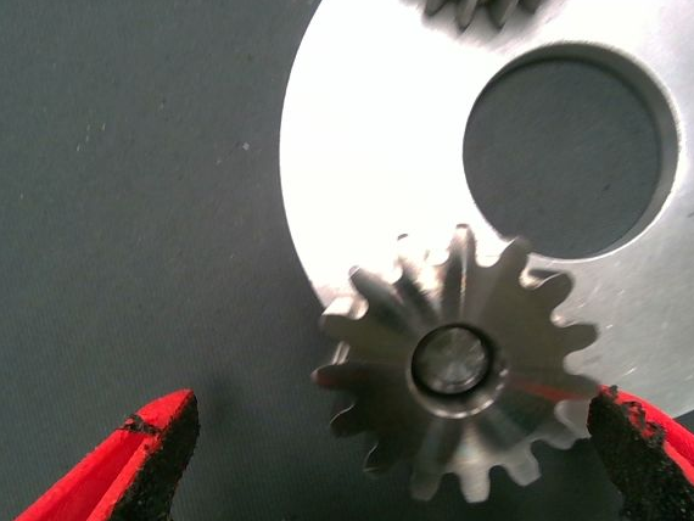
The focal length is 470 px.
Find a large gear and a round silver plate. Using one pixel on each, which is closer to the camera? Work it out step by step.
Large gear: at (448, 365), depth ≈ 8.7 cm
Round silver plate: at (389, 79), depth ≈ 11.4 cm
Depths: 8.7 < 11.4
Closer to the camera: large gear
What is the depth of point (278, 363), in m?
0.126
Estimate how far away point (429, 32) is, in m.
0.112
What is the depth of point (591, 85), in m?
0.118
